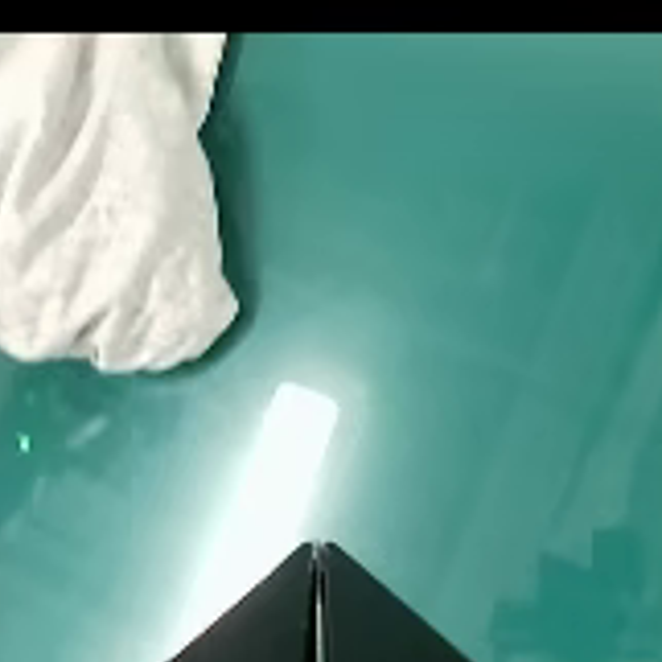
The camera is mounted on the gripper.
Between the spot at pixel (199, 655) and the spot at pixel (203, 647), what's the distance? I need it in m. Leave out the unit. -> 0.002
I'd like the distance from the camera to the spot at pixel (203, 647). I need it in m. Leave out the unit. -> 0.118
what depth is the spot at pixel (281, 577) at
I need it in m. Leave out the unit. -> 0.146
I want to know how far the spot at pixel (281, 577) is from the spot at pixel (417, 635). I need it in m. Leave out the unit. -> 0.031
The spot at pixel (277, 639) — depth? I need it in m. Leave out the unit. -> 0.122
What's the range from the camera to the spot at pixel (417, 635)? I need it in m. Leave out the unit. -> 0.122
Would you say the spot at pixel (363, 614) lies more than 0.2 meters from where the camera is? -> No
